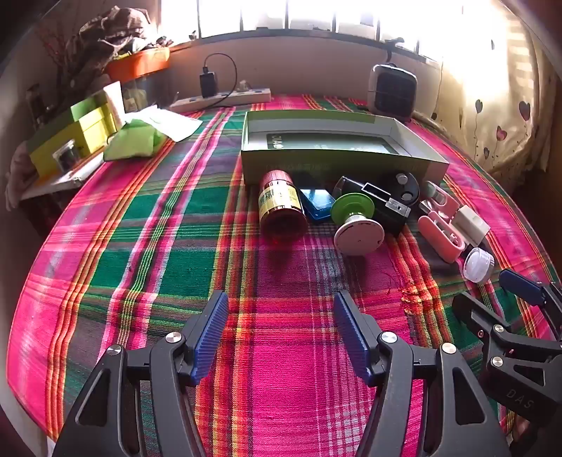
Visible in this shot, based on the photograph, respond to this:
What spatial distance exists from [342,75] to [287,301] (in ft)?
2.23

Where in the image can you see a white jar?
(478, 264)

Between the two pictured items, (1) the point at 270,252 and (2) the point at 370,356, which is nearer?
(2) the point at 370,356

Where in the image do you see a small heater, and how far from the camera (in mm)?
(392,91), 357 mm

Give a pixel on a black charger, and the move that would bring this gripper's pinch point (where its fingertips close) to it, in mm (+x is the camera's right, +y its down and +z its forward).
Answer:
[383, 204], offset (81, -62, 25)

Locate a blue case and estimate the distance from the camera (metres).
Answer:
[316, 206], 0.161 metres

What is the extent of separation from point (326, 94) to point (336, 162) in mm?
531

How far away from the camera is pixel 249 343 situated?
10.7cm

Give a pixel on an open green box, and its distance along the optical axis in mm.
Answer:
[337, 162], 188 mm

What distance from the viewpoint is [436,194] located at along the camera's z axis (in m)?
0.17

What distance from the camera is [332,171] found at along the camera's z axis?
0.641 ft

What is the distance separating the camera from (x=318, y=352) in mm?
104

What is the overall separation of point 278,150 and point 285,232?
7.9cm

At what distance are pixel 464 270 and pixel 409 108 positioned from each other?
43.1 cm

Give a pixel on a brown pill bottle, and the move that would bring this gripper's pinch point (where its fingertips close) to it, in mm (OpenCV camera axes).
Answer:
(281, 207), offset (1, -54, 2)

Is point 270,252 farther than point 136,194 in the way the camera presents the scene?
No

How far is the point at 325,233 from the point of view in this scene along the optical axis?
0.16 metres

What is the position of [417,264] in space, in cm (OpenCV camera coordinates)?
(10.4, 1.9, 14.1)

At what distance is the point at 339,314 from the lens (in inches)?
3.89

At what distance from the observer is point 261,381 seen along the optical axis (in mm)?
93

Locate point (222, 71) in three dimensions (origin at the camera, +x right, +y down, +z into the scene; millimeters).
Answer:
(-183, -527, 512)

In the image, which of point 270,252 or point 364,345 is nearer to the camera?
point 364,345

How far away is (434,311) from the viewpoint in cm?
11.4
